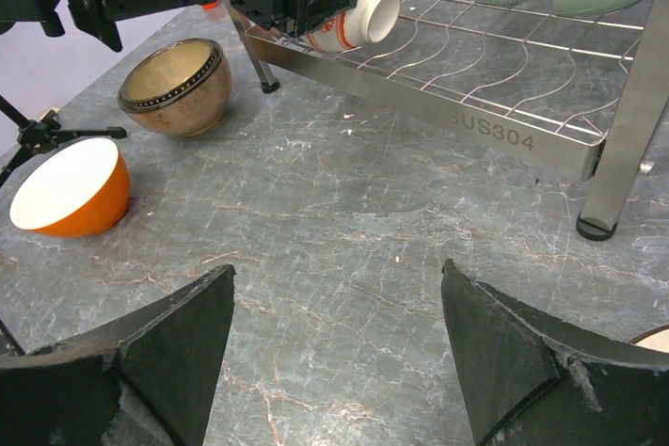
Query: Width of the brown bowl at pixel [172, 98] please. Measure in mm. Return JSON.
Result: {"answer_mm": 117}
